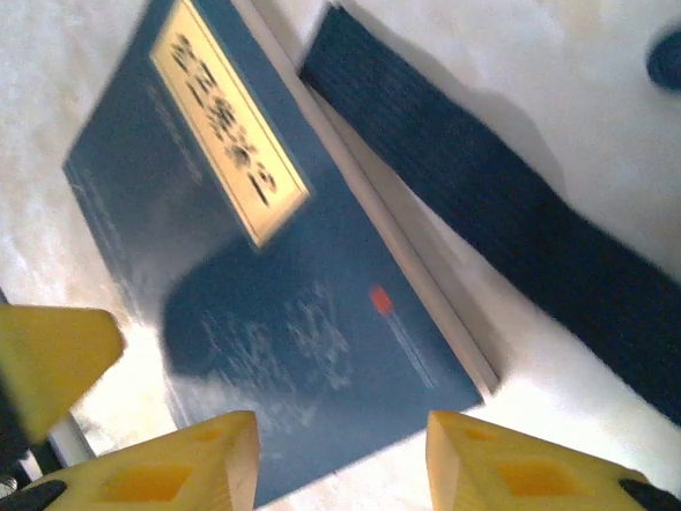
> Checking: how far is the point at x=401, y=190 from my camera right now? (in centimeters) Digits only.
13.7
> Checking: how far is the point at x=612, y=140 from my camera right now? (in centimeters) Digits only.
10.6
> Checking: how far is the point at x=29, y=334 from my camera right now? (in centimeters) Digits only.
10.8
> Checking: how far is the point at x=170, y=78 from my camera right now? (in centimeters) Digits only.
17.4
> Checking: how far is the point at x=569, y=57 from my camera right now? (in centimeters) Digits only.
11.0
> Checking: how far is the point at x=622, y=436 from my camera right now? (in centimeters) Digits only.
10.9
